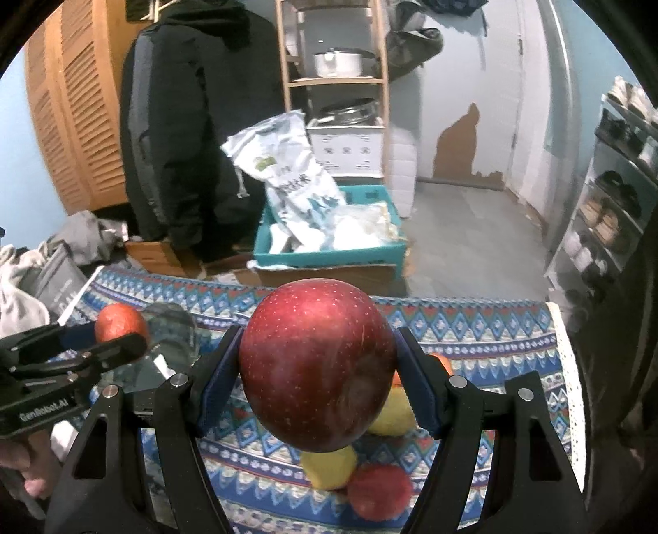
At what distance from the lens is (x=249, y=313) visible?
1.312 feet

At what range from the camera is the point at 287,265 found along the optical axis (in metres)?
0.58

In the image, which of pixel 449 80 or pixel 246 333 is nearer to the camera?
pixel 246 333

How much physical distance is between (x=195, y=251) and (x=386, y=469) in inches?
40.17

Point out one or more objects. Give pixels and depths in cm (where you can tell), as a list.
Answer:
- red fruit (380, 484)
- large red apple (316, 369): 7.6 cm
- dark hanging coat (185, 123): 48.9 cm

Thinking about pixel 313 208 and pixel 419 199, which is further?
pixel 419 199

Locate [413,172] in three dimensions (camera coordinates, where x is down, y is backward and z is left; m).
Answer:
(-0.423, -1.039, -0.432)

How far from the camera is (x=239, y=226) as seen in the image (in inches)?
30.36

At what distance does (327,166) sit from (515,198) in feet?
4.66

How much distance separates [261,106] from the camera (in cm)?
59.7

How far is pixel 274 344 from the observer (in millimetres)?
81

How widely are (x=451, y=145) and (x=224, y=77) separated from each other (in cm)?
137.9

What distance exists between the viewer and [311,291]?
0.09 m

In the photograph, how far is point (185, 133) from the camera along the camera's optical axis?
0.50 metres

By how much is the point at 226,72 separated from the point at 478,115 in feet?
4.71

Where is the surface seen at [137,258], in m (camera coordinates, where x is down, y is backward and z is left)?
(-0.035, -0.959, 0.836)

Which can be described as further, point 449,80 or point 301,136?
point 449,80

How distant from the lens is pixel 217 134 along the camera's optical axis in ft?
1.79
